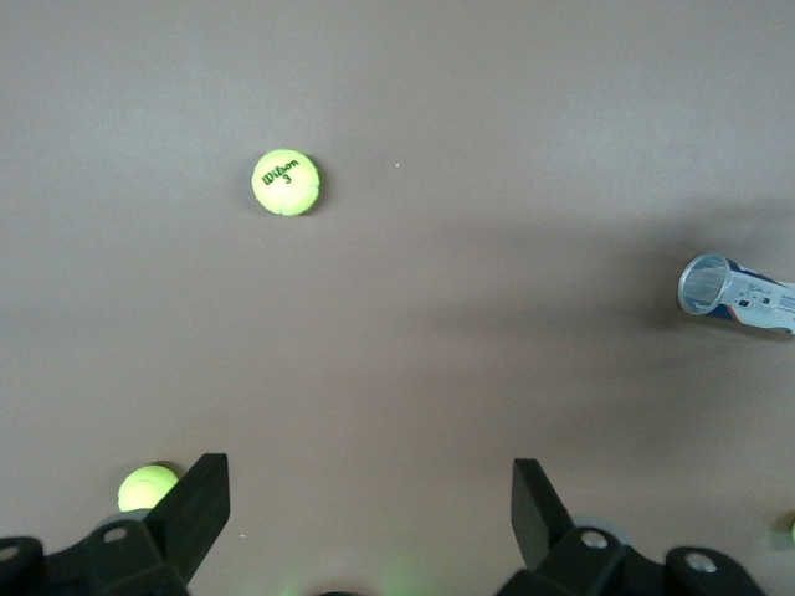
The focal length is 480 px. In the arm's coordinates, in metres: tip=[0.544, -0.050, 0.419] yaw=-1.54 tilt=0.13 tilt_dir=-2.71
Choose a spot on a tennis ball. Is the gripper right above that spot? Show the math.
Tennis ball: pixel (286, 180)
Going straight down, the gripper lands at: (374, 283)
Offset right in the picture ≈ -0.086 m
Offset up in the picture ≈ 0.118 m
Picture right, in the arm's axes = (cos(yaw), sin(yaw)) = (cos(-1.54), sin(-1.54)) = (0.031, -1.000)
Picture up, in the arm's axes = (-sin(yaw), cos(yaw)) = (1.000, 0.031)
Move = offset right × picture right + offset up × picture up = -0.086 × (0.031, -1.000) + 0.118 × (1.000, 0.031) = (0.115, 0.090) m
Target = tip + move = (0.544, -0.050) + (0.115, 0.090) = (0.659, 0.040) m
Length of the move = √(0.115² + 0.090²) = 0.146 m
Lined up (within 0.02 m)? 0.146 ≥ 0.02, so no
